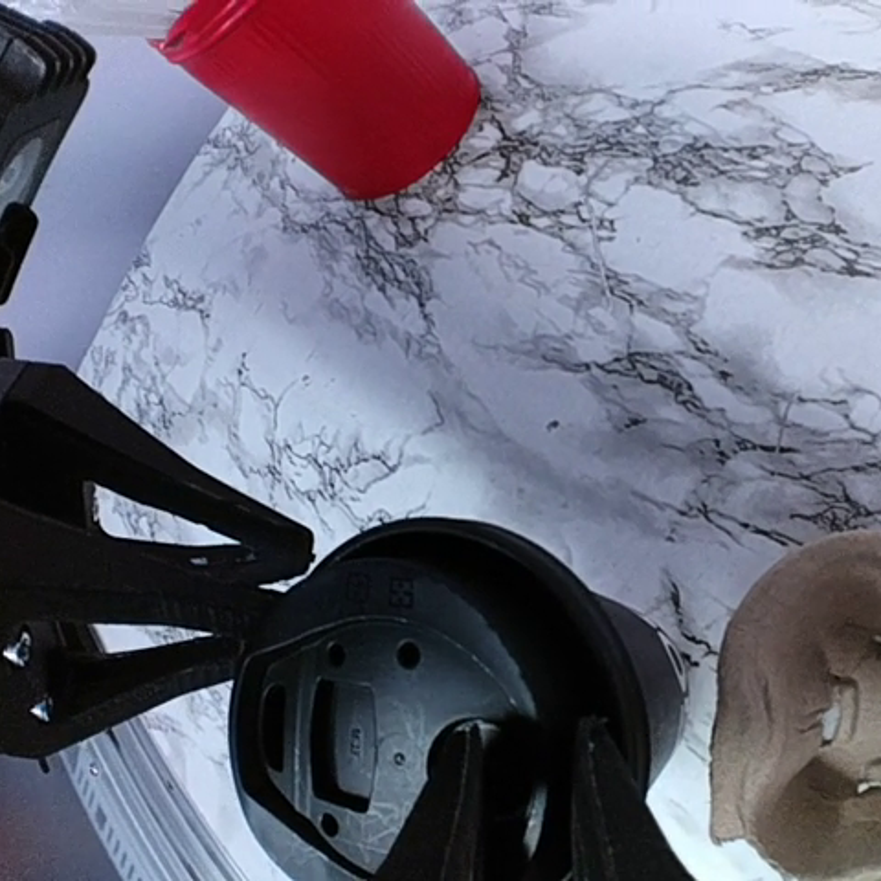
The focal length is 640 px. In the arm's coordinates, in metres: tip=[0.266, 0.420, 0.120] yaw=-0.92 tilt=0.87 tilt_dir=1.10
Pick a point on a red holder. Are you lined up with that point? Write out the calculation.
Red holder: at (358, 83)
Where the gripper would land, going straight down: (528, 756)
Offset right in the picture ≈ -0.107 m
Offset up in the picture ≈ 0.255 m
Picture right, in the arm's axes = (cos(yaw), sin(yaw)) = (cos(-0.92), sin(-0.92)) = (0.606, -0.796)
Picture up, in the arm's axes = (-sin(yaw), cos(yaw)) = (0.796, 0.606)
Move = offset right × picture right + offset up × picture up = -0.107 × (0.606, -0.796) + 0.255 × (0.796, 0.606) = (0.138, 0.240) m
Goal = tip + move = (0.266, 0.420) + (0.138, 0.240) = (0.404, 0.660) m
Length of the move = √(0.138² + 0.240²) = 0.277 m
Lined up (within 0.02 m)? 0.277 ≥ 0.02, so no
